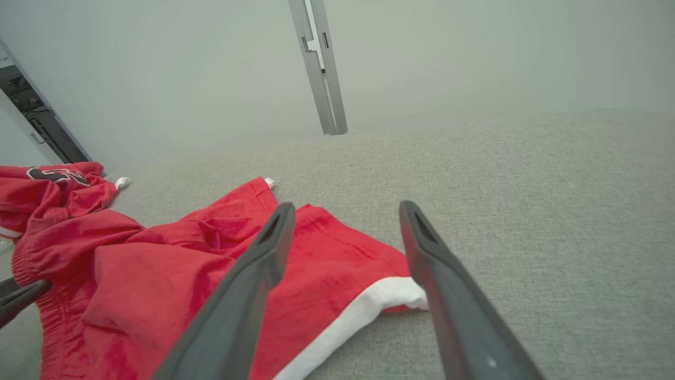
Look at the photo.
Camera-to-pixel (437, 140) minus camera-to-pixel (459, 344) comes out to 11.8 inches.
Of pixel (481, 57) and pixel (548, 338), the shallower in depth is pixel (548, 338).
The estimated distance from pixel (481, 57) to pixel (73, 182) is 33.3 inches.
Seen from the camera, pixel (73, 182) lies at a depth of 16.1 inches.
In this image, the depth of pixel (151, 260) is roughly 7.1 inches.
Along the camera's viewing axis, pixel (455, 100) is 26.5 inches out.
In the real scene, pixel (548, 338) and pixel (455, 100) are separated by 25.2 inches, point to point.
